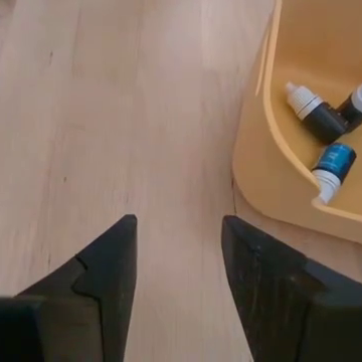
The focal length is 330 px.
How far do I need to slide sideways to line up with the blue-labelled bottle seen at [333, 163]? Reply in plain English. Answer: Should be 3.9 inches to the right.
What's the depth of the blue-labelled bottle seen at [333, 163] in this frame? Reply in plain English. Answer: The depth is 7.6 inches.
